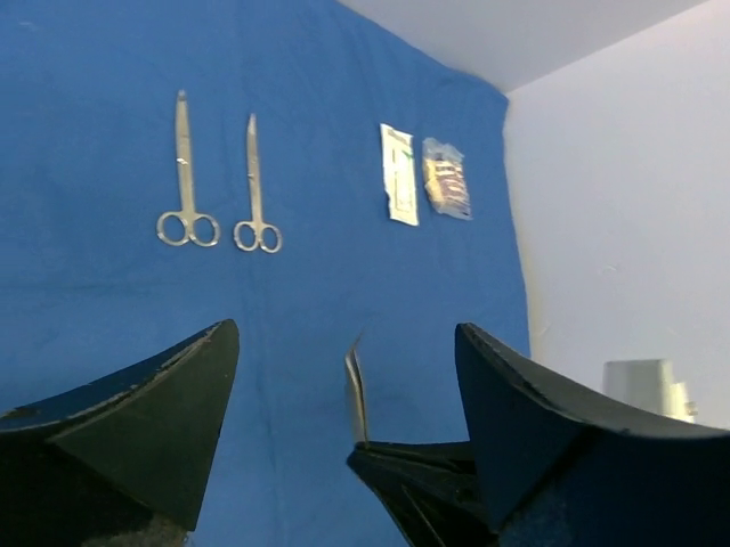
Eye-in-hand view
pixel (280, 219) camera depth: 443 mm
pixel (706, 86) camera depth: 646 mm
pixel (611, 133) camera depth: 737 mm
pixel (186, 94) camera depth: 391 mm
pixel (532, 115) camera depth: 828 mm
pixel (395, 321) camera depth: 541 mm
